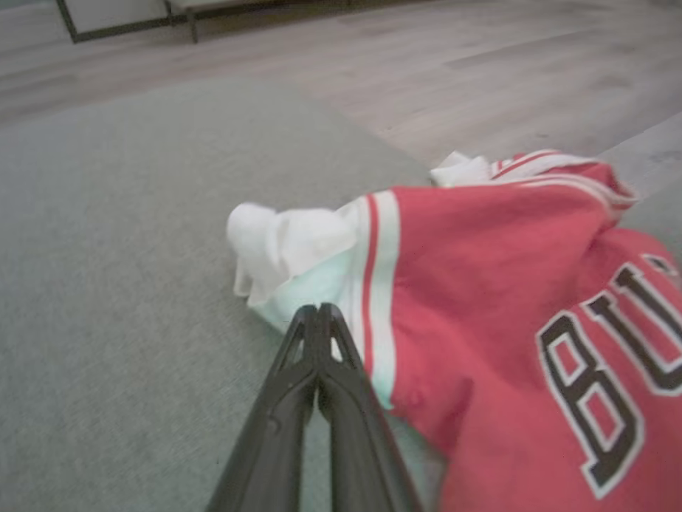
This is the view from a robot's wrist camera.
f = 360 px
Query: The point at x=439, y=64 vs the point at x=439, y=377: is the first one nearer the camera? True or false?
Result: false
Query: Depth of the point at x=423, y=149 from the viewer? Answer in a sentence.
Result: I'd estimate 1.059 m.
Query: Compute the depth of the point at x=0, y=122 in camera coordinates. Answer in a sentence.
Result: I'd say 1.118 m.
